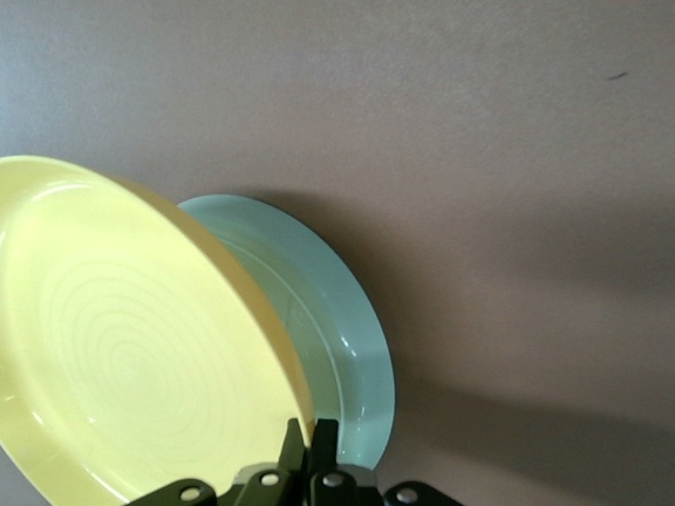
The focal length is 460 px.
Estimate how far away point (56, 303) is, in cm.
19.5
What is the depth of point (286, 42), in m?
0.19
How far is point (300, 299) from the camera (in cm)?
19.9
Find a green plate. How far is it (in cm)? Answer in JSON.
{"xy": [338, 341], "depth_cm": 19.8}
